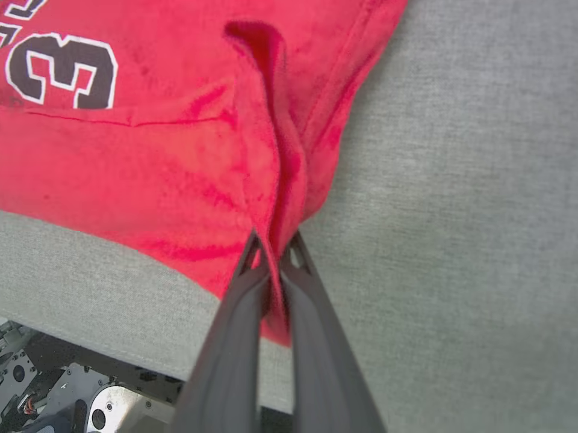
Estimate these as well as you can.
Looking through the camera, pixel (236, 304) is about 7.3cm away.
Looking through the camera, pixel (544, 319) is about 12.5cm away.
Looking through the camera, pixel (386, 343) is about 13.8cm away.
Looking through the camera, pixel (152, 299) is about 16.1cm away.
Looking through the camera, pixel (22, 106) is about 16.7cm away.
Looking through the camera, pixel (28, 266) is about 17.6cm away.
